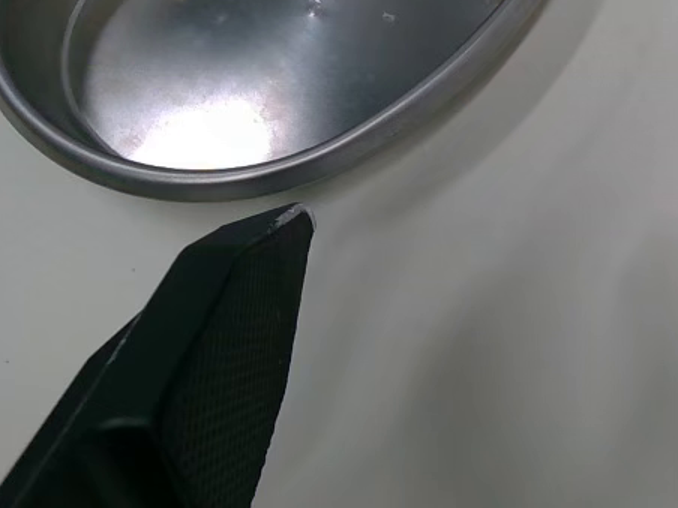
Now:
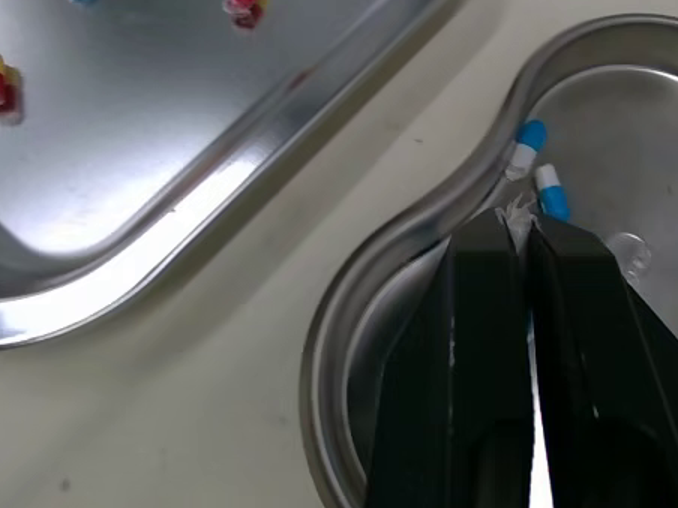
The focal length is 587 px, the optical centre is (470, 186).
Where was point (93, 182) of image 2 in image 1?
out of view
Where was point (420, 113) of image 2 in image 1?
out of view
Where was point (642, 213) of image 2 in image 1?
out of view
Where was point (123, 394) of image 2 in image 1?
out of view
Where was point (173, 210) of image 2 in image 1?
out of view
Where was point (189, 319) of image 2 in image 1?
out of view
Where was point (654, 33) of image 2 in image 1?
out of view
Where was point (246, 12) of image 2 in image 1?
out of view
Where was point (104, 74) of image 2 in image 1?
out of view
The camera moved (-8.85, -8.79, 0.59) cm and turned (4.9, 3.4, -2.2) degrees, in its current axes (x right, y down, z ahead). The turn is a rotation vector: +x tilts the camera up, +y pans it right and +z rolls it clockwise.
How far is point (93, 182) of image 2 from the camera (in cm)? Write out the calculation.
Match in image 1: out of view, so can't triangulate
Depth by eye ~ 17.6 cm
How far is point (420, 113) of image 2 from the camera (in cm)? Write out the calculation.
Match in image 1: out of view, so can't triangulate
Depth by eye ~ 19.5 cm
